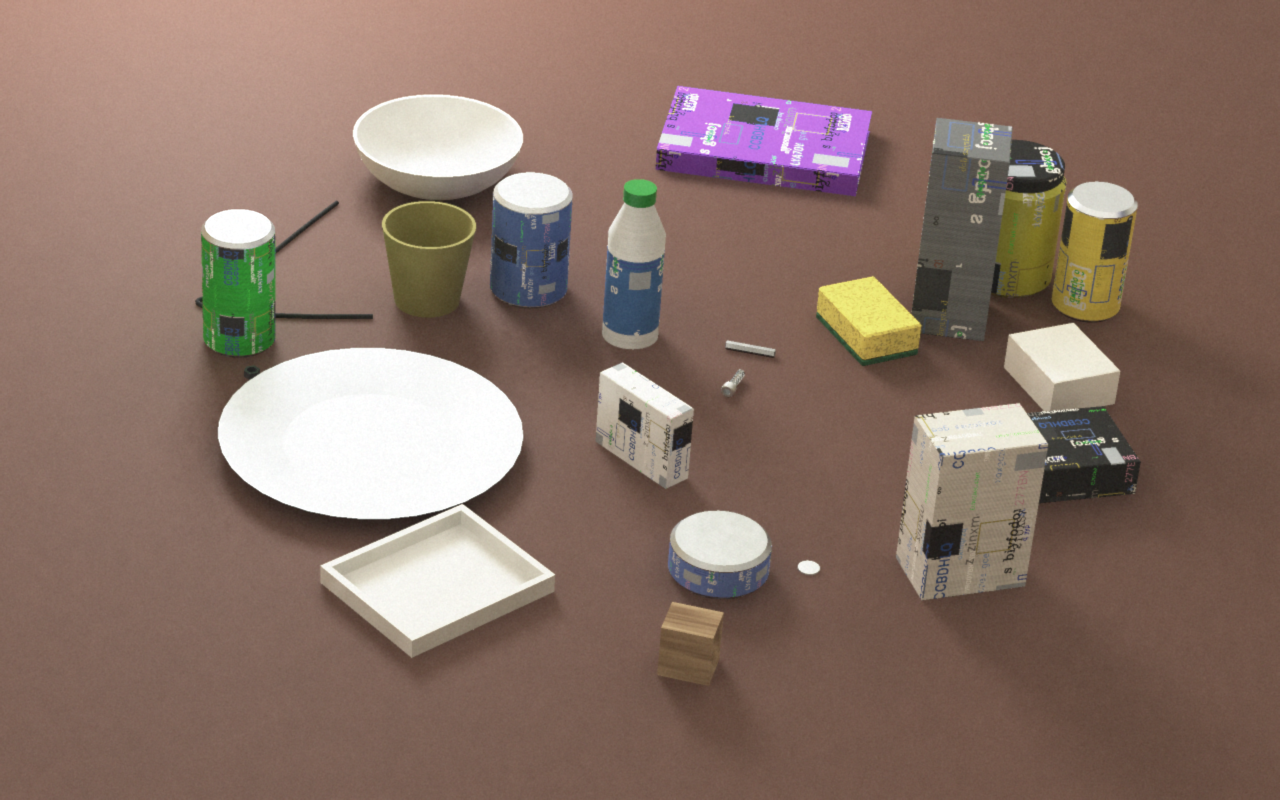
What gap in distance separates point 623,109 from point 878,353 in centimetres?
53.0

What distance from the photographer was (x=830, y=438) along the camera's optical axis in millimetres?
2762

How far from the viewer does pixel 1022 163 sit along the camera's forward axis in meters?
2.938

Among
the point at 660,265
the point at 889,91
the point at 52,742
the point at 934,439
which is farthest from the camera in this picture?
the point at 889,91

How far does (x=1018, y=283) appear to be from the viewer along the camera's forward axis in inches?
116.90

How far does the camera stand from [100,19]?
335.6 centimetres

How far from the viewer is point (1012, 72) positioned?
338.5 centimetres

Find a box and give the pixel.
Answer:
[971, 501]

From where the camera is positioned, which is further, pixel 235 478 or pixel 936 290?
pixel 936 290

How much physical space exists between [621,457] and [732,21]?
0.882 metres

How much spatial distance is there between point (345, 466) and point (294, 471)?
0.147ft

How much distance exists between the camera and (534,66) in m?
3.327

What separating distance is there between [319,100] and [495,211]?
1.414ft

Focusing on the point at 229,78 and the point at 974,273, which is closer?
the point at 974,273

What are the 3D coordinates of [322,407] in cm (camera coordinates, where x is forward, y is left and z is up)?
(274.6, 28.3, -0.7)

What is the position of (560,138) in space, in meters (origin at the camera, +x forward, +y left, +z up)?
(3.196, 0.082, 0.271)

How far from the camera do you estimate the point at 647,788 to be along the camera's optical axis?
234.9 centimetres

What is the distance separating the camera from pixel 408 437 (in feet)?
8.909
